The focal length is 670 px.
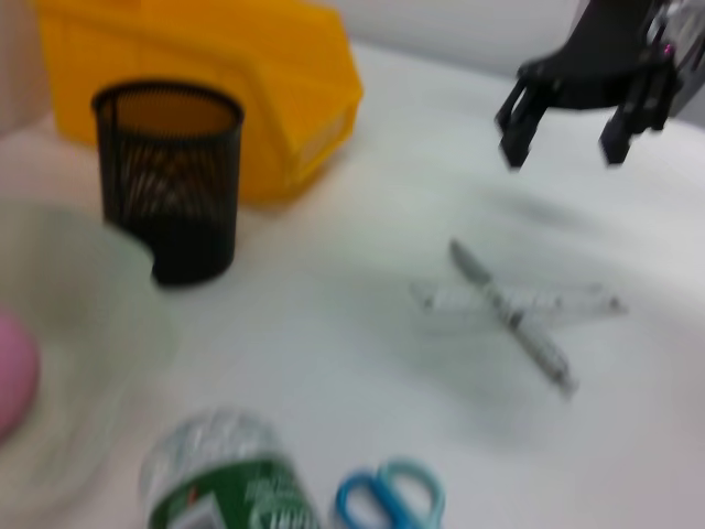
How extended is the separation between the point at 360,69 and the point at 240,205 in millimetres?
353

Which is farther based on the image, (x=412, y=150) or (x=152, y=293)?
(x=412, y=150)

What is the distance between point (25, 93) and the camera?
0.539 m

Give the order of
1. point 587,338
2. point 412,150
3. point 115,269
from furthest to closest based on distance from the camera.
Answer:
point 412,150 > point 587,338 > point 115,269

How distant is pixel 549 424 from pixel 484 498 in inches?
2.69

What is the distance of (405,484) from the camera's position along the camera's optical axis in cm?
31.2

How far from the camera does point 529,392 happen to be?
1.247 ft

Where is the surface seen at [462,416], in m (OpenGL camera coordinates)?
(0.062, -0.079, -0.356)

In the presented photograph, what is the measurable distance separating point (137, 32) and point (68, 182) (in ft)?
0.390

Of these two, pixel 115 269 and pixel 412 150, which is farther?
pixel 412 150

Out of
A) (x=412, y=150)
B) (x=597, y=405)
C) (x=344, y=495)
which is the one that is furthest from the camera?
(x=412, y=150)

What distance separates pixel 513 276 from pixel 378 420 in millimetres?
181

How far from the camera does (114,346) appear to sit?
12.47 inches

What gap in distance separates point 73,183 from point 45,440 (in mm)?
239

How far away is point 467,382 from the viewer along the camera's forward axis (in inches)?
14.89

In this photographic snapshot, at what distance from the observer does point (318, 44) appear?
0.543 meters

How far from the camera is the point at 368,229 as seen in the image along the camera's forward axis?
0.497 m

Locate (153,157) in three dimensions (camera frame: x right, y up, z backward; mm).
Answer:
(-101, 58, -355)

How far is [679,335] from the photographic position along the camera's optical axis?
0.449 meters

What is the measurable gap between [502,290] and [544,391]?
8.2 centimetres

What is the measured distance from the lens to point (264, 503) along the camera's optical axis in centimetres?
21.6

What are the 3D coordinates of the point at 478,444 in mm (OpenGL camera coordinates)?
(68, -90, -342)

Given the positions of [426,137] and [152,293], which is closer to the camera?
[152,293]
